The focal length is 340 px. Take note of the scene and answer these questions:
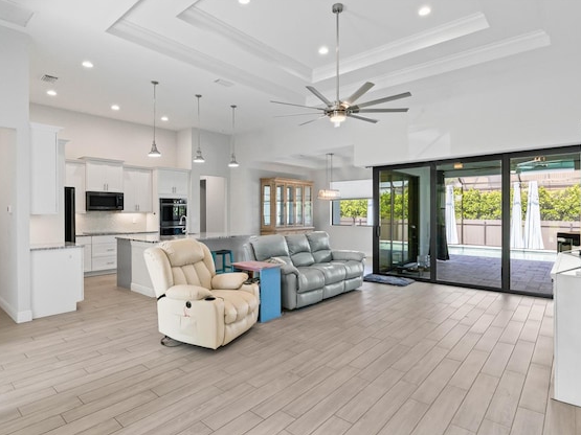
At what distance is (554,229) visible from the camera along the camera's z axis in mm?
5405

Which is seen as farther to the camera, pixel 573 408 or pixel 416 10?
pixel 416 10

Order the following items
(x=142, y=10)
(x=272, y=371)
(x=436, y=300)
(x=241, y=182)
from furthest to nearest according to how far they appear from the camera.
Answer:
(x=241, y=182), (x=436, y=300), (x=142, y=10), (x=272, y=371)

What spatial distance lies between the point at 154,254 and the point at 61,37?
290 cm

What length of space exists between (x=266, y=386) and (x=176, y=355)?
103 centimetres

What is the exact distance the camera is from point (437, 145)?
19.6 ft

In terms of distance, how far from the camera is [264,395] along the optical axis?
2.44m

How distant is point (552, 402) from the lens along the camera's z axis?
246 centimetres

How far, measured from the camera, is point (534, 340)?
362cm

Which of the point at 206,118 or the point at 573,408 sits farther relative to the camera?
the point at 206,118

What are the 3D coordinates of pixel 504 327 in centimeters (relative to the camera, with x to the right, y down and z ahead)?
(244, 126, 400)

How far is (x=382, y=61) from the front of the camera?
473cm

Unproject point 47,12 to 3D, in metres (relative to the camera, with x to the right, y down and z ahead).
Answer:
(-2.53, -2.14, 3.40)

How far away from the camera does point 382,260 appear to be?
715 centimetres

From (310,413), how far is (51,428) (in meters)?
1.61

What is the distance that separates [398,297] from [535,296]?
2102 mm

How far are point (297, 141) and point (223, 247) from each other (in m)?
3.13

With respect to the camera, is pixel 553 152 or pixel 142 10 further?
pixel 553 152

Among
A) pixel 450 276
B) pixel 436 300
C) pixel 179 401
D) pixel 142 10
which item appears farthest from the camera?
pixel 450 276

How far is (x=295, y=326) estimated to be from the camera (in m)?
3.91

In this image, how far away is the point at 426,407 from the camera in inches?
92.8

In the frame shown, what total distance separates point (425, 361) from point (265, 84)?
4.54 metres

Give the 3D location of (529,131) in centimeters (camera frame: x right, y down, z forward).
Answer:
(352, -128, 517)
